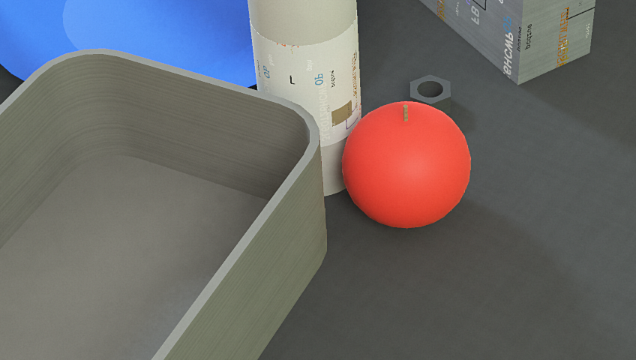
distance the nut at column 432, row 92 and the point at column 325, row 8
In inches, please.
6.7 in.

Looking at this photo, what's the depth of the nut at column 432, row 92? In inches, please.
33.4 in.

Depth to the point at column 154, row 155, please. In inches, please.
31.8 in.

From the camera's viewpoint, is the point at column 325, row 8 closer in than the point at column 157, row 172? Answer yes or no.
Yes.

